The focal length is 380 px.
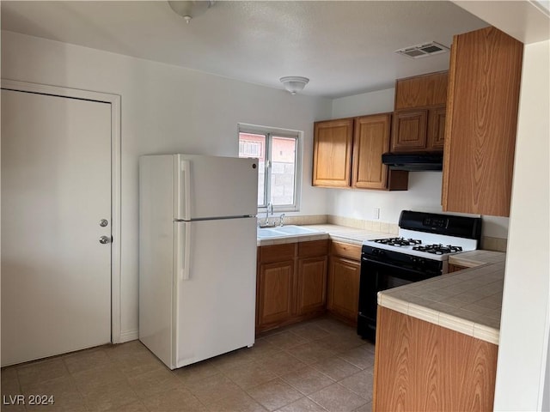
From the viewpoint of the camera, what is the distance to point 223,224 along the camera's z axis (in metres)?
2.87

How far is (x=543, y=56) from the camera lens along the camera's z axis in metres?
1.24

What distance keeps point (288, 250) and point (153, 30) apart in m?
2.08

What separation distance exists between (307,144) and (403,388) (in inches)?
120

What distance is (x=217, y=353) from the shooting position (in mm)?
2961

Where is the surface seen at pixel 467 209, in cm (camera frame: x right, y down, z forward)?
(78, 1, 157)

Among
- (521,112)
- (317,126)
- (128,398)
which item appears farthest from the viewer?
(317,126)

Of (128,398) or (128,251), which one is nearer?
(128,398)

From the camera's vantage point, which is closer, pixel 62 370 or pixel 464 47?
pixel 464 47

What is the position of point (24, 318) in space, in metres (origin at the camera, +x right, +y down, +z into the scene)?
(-1.82, 0.82, 2.79)

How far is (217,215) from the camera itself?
284 cm

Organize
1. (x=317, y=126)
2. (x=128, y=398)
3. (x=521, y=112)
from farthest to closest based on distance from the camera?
1. (x=317, y=126)
2. (x=128, y=398)
3. (x=521, y=112)

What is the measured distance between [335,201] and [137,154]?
233 cm

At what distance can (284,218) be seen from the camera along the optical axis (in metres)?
4.21

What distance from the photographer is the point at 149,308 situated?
3.08 meters

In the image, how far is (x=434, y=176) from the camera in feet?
11.7

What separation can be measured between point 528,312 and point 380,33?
1.79m

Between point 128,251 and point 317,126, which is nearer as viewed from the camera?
point 128,251

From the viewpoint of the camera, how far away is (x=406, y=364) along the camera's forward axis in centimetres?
172

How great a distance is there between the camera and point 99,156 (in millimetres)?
3020

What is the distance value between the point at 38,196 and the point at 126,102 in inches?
38.8

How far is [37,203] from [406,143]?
300 cm

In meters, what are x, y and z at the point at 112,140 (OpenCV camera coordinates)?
(-1.30, -0.53, 3.07)
